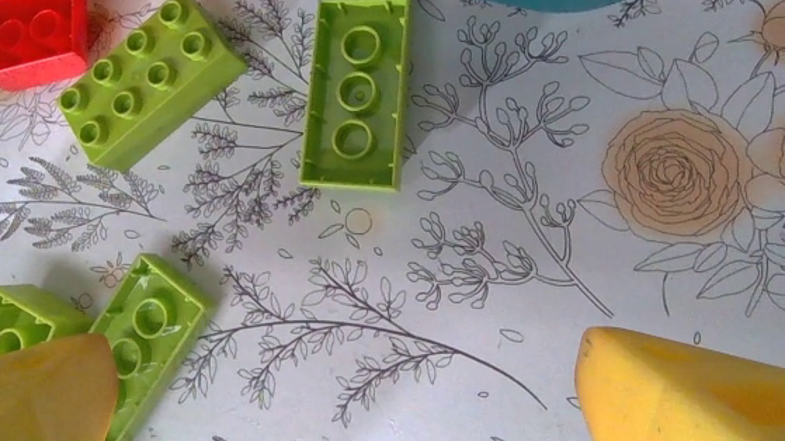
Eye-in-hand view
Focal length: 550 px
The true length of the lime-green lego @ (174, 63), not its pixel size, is 0.062 m.
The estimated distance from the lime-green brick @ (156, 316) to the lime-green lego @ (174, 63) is 0.087 m.
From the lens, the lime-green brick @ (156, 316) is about 0.186 m away.
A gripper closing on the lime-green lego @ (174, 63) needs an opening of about 0.035 m.
